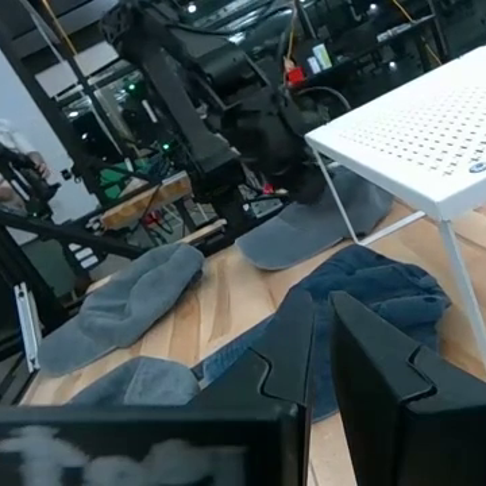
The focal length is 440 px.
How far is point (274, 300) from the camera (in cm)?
53.1
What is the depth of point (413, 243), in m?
0.502
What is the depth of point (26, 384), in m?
0.639
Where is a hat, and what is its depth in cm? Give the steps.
Pixel: (122, 309)
Edges: (46, 371), (198, 250)
Size in the image = √((198 − 46)² + (371 − 250)²) = 194 px
Actual size ≈ 27.7 cm
Depth = focal length × actual size ÷ size in the image = 440 × 27.7 ÷ 194 = 62.8 cm
